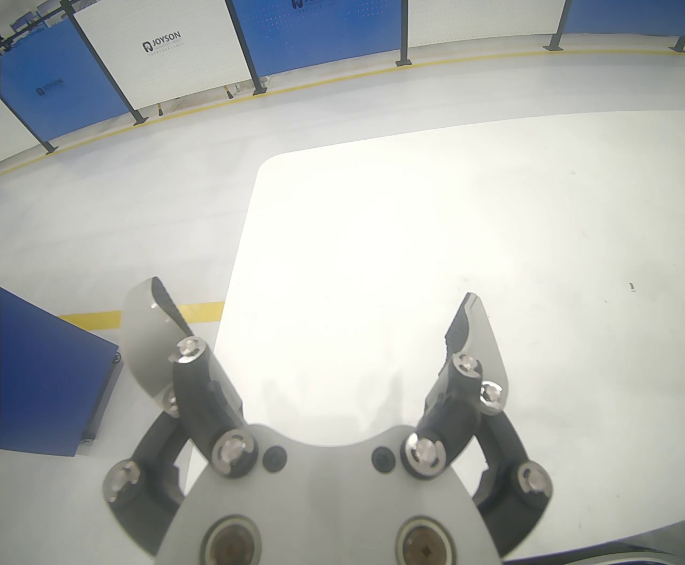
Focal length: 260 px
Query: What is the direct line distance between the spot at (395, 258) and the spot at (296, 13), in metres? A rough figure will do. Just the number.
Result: 3.15
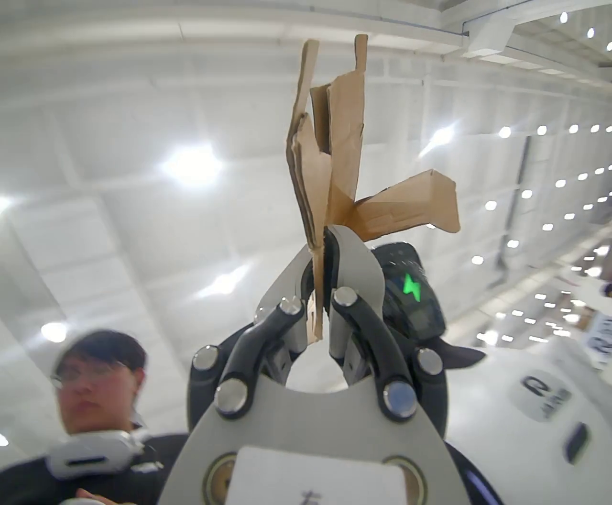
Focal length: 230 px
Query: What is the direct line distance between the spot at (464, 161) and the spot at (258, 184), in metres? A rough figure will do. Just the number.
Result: 4.11
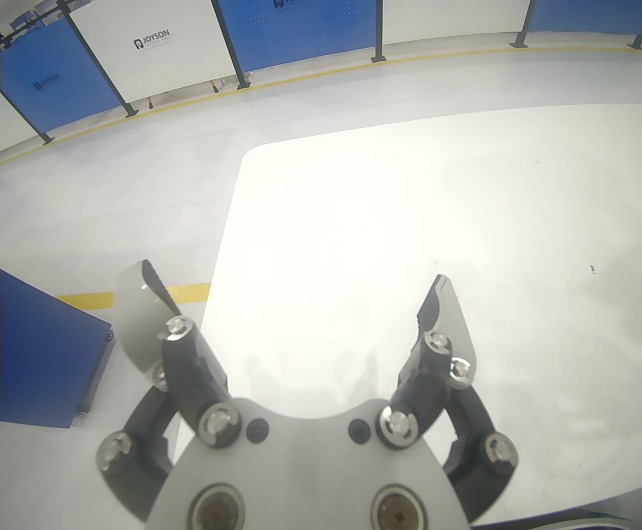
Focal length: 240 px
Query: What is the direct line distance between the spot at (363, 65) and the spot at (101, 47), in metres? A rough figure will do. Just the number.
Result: 2.99
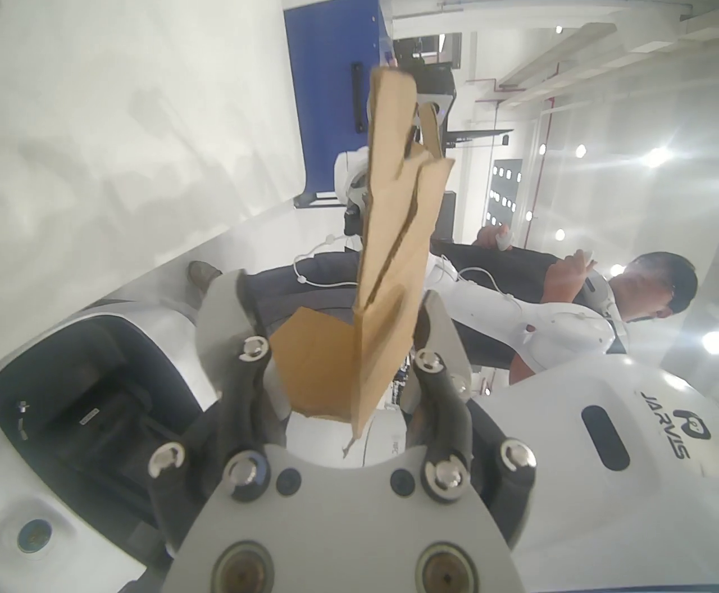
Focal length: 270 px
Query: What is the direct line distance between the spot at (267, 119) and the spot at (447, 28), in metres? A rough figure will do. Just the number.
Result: 6.74
